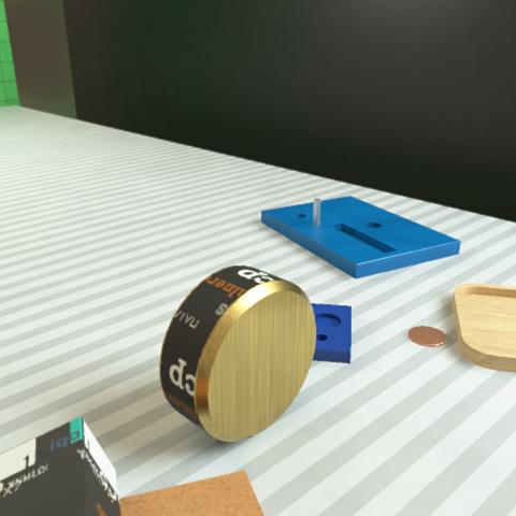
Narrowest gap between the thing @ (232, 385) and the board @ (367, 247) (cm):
16 centimeters
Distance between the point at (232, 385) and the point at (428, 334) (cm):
18 centimeters
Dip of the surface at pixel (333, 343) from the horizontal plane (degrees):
1 deg
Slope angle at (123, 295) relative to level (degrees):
0 deg
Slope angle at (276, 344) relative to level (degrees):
90 deg
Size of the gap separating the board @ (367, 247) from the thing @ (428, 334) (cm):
9 centimeters
